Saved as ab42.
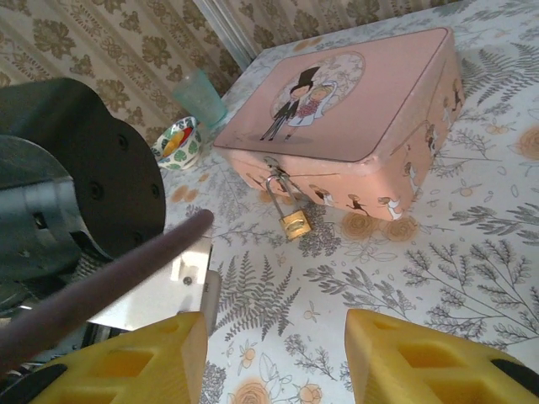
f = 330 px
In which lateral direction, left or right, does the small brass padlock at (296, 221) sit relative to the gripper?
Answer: Right, judging by the image.
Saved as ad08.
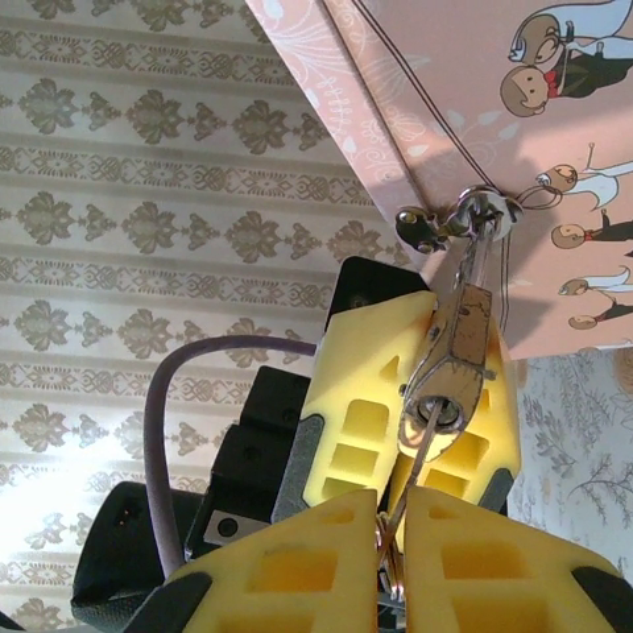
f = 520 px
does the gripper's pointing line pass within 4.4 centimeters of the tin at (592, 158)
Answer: No
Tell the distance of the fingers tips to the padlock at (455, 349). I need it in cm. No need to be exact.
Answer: I estimate 3 centimeters.
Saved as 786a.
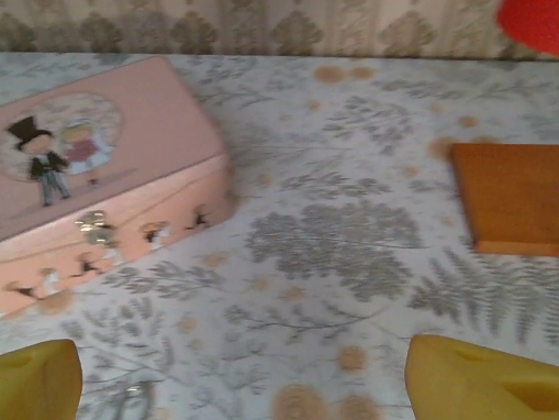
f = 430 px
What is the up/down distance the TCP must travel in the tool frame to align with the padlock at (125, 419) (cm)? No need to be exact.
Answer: Estimate: 20 centimeters down.
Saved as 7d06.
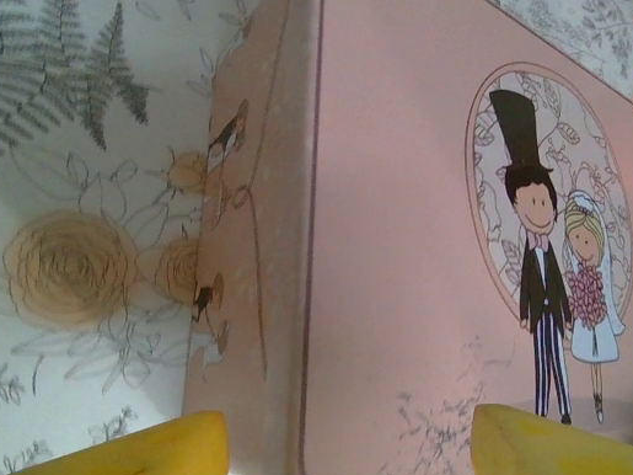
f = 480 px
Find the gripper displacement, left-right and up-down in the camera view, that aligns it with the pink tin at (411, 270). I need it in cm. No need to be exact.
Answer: 2 centimeters to the right and 1 centimeter up to line up with the pink tin at (411, 270).
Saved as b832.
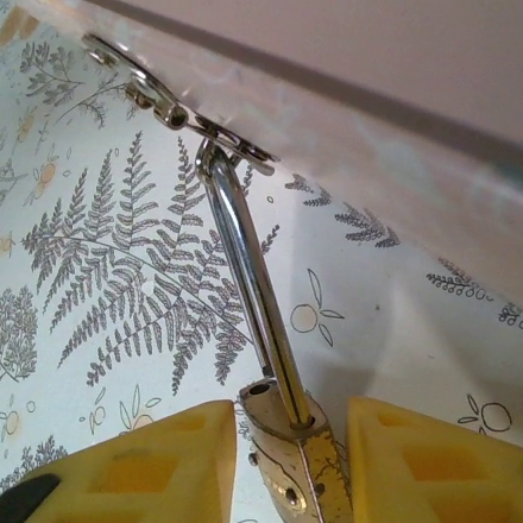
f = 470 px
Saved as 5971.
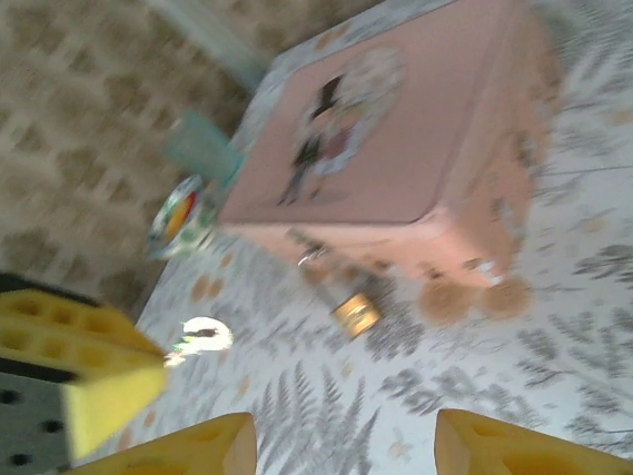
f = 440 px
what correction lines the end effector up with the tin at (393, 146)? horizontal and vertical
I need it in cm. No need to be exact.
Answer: 3 centimeters to the right and 3 centimeters up should do it.
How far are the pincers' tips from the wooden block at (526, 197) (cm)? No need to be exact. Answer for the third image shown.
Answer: That's about 38 centimeters.
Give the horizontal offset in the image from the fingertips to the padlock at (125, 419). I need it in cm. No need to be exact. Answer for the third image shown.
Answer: For the padlock at (125, 419): 8 centimeters to the left.
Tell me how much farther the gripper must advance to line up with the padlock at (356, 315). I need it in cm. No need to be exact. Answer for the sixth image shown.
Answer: Roughly 21 centimeters ahead of the tips.
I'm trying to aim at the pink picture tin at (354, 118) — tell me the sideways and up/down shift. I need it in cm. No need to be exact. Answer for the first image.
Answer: Just 8 centimeters to the right and 1 centimeter up.
